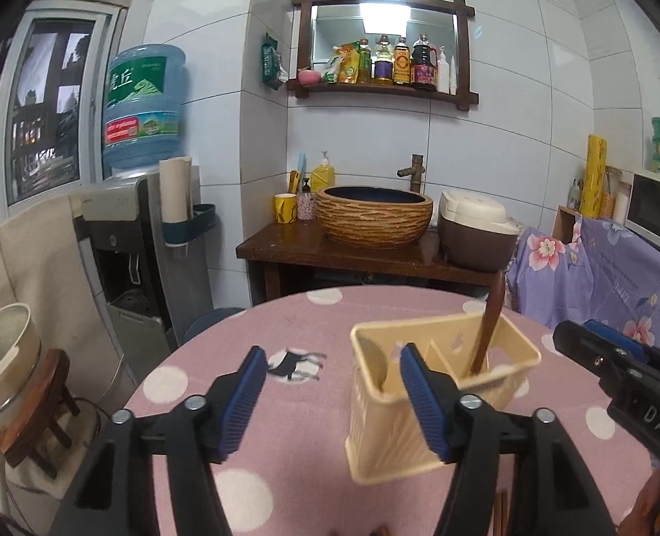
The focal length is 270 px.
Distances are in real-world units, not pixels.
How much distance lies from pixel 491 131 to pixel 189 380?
1265 millimetres

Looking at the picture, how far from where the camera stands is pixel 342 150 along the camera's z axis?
105.1 cm

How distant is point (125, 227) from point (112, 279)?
26.9 centimetres

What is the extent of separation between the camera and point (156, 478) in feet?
0.570

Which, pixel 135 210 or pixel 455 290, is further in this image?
pixel 455 290

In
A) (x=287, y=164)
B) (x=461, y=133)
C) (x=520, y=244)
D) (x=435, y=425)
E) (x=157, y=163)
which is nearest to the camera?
(x=435, y=425)

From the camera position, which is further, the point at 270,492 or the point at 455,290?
the point at 455,290

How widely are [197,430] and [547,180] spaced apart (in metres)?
1.392

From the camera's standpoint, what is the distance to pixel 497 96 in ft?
2.660

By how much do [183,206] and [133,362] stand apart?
0.689 meters

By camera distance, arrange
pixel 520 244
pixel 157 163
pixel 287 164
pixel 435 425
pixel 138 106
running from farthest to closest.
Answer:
pixel 287 164 > pixel 520 244 > pixel 157 163 > pixel 138 106 > pixel 435 425

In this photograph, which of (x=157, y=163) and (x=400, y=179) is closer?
(x=157, y=163)

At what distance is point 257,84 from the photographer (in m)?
0.729

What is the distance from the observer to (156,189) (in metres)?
0.592

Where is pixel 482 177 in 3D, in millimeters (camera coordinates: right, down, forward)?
(638, -387, 977)

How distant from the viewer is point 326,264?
750 millimetres

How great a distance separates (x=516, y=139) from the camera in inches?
34.16

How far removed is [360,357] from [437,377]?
8.3cm

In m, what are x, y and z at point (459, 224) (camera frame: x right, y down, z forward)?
(0.330, -0.114, 0.632)

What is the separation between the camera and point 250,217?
34.16 inches

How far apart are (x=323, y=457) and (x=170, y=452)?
0.776ft

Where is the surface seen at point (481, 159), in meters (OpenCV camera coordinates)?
(0.629, -0.461, 0.946)

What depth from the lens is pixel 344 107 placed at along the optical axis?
977 millimetres
